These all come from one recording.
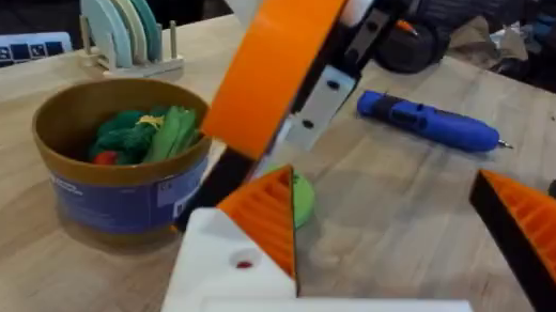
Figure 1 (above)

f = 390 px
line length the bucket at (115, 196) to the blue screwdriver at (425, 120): 16.8 inches.
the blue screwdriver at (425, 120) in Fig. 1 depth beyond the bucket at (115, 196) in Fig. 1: 10.3 inches.
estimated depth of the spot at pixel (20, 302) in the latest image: 11.4 inches.
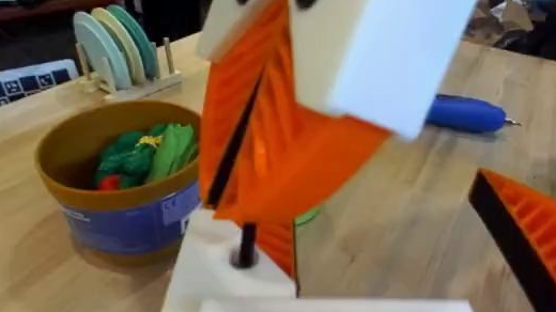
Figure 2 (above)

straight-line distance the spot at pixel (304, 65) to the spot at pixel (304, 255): 11.0 inches.
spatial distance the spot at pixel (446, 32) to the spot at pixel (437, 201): 14.3 inches.
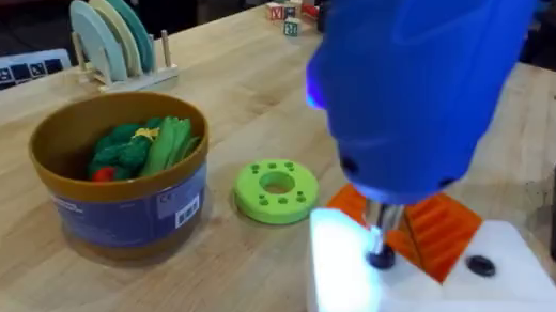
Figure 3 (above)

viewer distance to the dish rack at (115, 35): 21.2 inches.
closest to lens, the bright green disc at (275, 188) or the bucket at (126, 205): The bucket.
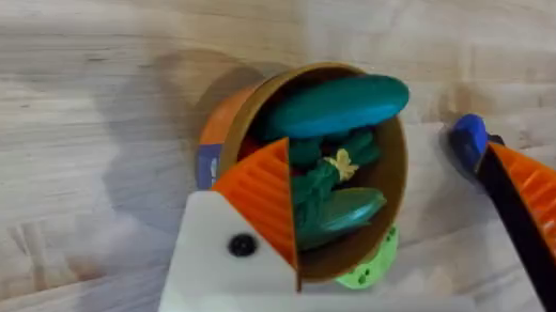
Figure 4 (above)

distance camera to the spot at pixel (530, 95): 22.0 inches.
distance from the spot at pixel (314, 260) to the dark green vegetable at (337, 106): 4.5 inches.
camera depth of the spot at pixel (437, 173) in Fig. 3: 4.8 inches.
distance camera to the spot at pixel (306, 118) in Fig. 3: 22.2 inches.
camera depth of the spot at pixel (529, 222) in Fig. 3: 16.6 inches.
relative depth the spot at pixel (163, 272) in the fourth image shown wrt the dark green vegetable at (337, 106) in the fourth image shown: 1.9 inches.
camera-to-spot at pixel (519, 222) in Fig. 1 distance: 5.2 inches.
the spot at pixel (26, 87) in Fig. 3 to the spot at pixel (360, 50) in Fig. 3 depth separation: 18.4 inches.
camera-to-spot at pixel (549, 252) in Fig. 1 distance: 4.8 inches.
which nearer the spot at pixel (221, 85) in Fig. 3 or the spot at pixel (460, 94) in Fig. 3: The spot at pixel (460, 94) in Fig. 3.
